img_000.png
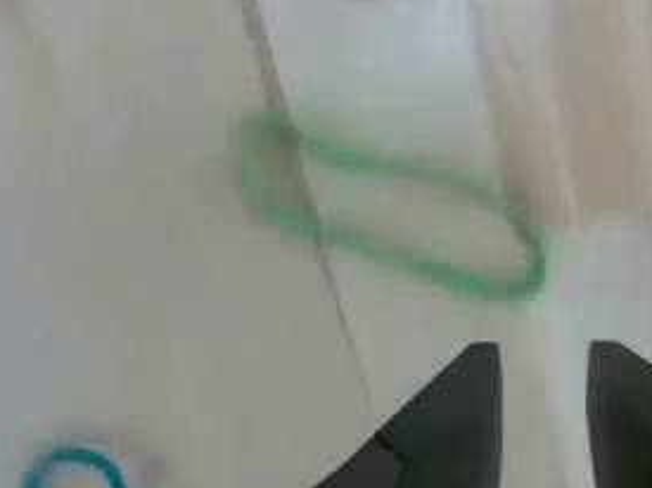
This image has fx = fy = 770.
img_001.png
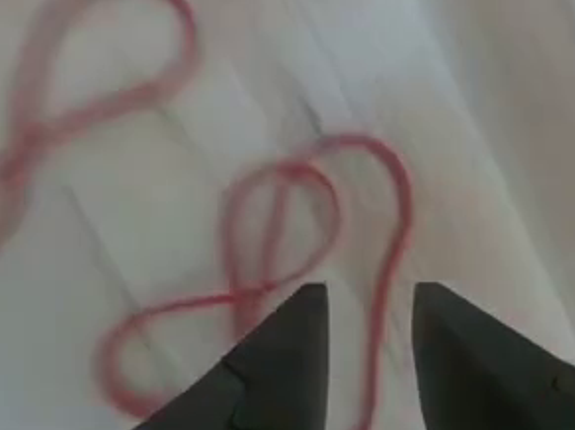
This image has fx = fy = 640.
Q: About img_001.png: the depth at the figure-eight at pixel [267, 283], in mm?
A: approximately 145 mm
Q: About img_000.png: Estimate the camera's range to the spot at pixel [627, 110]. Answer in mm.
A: approximately 177 mm
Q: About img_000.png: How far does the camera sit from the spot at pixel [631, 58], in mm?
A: approximately 175 mm
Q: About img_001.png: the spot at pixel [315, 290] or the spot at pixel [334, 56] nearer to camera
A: the spot at pixel [315, 290]
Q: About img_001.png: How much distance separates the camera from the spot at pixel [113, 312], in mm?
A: approximately 142 mm
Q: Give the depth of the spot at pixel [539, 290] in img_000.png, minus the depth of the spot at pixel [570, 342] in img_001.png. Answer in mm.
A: 30 mm
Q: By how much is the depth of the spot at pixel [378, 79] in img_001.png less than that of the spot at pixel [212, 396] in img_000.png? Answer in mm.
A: 43 mm
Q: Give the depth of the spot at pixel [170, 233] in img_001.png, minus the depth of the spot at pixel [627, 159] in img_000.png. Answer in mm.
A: -38 mm
